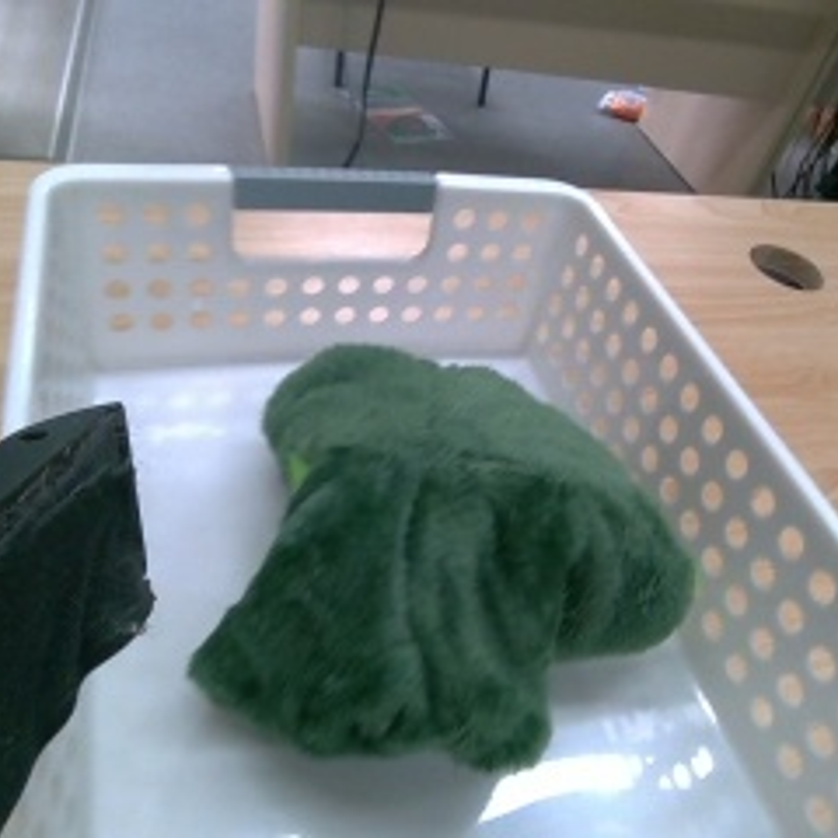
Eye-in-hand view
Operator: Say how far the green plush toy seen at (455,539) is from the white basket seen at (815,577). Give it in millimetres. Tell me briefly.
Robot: 102 mm
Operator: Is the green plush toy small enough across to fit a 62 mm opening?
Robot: No
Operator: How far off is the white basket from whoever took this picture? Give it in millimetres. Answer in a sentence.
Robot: The white basket sits about 210 mm away.
